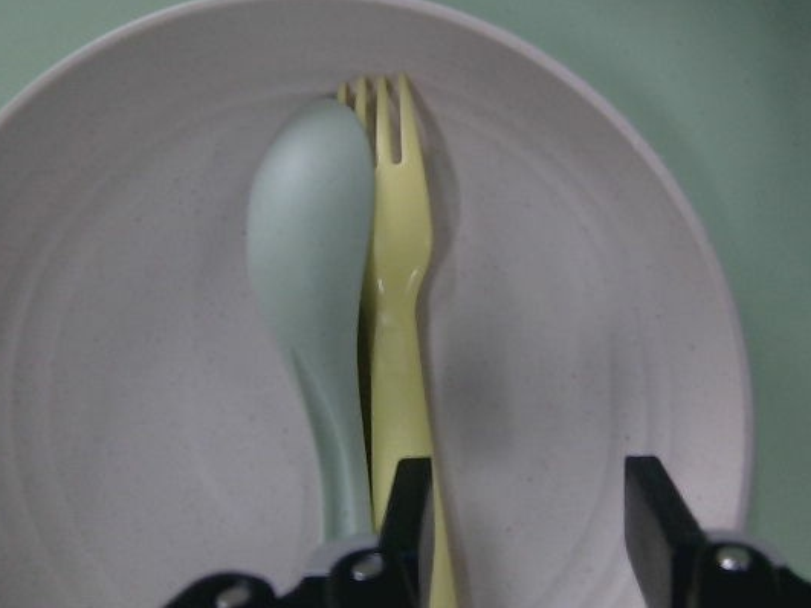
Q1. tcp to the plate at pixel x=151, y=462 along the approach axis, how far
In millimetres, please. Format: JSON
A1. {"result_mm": 27}

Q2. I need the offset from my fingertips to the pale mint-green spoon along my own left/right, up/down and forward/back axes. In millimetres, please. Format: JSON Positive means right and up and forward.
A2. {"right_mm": -52, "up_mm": 65, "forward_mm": 19}

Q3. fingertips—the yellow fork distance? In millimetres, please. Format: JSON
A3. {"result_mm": 65}

